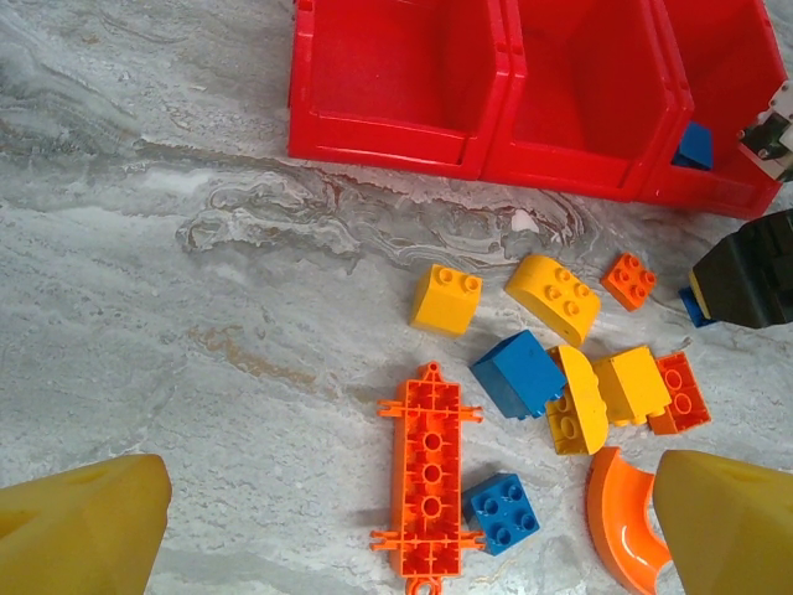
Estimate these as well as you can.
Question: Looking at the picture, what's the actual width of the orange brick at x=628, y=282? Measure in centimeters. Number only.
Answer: 3.3

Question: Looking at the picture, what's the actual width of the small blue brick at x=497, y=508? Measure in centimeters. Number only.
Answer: 3.5

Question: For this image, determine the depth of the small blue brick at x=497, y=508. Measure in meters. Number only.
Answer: 0.258

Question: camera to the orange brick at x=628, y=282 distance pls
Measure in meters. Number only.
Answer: 0.343

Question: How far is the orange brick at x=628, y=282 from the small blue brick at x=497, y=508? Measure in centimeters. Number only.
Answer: 18.7

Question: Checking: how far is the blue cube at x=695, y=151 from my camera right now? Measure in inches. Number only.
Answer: 14.6

